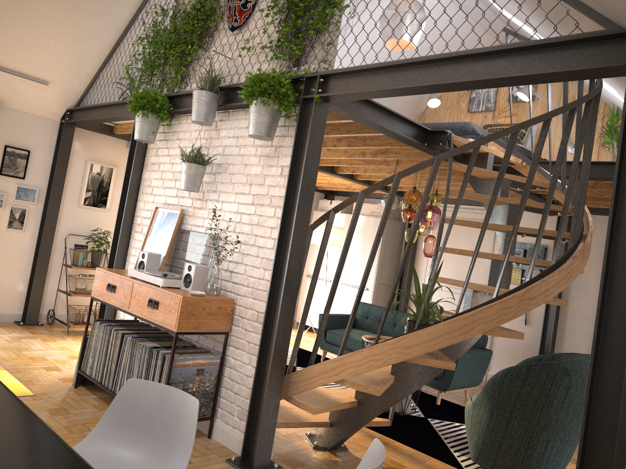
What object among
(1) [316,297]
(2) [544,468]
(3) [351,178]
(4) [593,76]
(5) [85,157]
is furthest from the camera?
(1) [316,297]

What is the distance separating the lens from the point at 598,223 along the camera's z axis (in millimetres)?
6663

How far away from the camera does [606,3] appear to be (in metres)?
2.13

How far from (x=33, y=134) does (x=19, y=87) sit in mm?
574

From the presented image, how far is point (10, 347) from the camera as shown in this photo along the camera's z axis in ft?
16.8

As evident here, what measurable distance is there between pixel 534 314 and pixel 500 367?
86cm

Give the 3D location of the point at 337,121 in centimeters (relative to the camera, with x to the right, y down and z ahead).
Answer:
(19, -69, 412)

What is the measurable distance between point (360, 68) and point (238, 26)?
146 cm

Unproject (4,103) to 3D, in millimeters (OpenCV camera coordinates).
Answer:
(-3367, -1180, 5913)

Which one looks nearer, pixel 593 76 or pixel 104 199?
pixel 593 76

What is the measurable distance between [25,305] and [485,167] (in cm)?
523

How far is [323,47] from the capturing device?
11.7 ft

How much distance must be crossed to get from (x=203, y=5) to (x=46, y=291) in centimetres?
393

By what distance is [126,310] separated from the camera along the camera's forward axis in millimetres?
3915

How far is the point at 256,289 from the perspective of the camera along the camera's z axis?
3.67 meters

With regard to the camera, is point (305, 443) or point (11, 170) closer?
point (305, 443)

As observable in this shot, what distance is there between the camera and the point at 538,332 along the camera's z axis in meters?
6.95

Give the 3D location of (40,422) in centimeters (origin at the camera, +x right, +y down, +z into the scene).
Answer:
(-62, 48, 124)

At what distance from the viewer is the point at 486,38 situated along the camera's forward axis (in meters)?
7.73

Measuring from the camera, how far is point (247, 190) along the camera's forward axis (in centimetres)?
390

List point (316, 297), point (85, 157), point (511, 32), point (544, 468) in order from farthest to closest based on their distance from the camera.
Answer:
point (316, 297)
point (85, 157)
point (511, 32)
point (544, 468)

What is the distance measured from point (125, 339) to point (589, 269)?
18.0ft
